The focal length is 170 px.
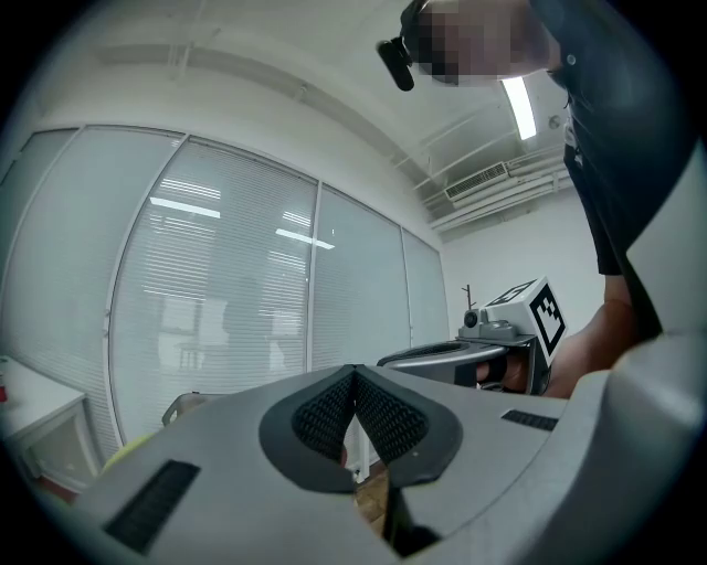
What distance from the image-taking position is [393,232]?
179.7 centimetres

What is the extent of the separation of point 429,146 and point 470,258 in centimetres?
181.3

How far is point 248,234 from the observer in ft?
2.81

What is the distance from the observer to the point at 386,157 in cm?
213.1

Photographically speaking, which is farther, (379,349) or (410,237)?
(410,237)

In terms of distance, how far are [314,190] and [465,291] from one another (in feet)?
8.16

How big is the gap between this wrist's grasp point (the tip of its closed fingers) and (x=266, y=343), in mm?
891

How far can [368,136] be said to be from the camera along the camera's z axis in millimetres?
1839

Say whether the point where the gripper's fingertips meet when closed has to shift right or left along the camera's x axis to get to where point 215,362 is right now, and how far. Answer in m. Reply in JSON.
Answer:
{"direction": "left", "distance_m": 0.683}

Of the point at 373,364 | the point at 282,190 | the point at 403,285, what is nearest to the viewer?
the point at 282,190

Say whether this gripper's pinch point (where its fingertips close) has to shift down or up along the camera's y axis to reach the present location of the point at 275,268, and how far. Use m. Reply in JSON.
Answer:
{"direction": "up", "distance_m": 0.150}

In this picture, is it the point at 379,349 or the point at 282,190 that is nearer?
the point at 282,190

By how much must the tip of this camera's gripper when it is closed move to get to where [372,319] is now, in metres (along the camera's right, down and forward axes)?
(0.142, 0.224, 1.208)

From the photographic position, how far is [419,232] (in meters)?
2.21

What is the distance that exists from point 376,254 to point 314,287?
71.2 cm

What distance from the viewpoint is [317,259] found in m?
1.12

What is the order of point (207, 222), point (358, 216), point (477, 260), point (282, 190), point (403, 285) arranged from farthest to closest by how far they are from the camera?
point (477, 260) → point (403, 285) → point (358, 216) → point (282, 190) → point (207, 222)

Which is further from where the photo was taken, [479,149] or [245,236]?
[479,149]

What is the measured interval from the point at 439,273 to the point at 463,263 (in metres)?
0.53

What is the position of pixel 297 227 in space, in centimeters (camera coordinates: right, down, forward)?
(-38.3, -39.0, 107.3)

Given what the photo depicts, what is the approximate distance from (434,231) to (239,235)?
2.78 m

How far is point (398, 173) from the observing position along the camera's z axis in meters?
2.27

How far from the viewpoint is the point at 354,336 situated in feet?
3.84

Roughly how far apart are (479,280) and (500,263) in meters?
0.42

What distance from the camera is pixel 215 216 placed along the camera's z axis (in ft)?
2.46

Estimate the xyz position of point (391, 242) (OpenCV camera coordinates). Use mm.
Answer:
(399, -456, 1722)

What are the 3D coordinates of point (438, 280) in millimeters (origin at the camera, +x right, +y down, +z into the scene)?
(1218, -60, 2277)
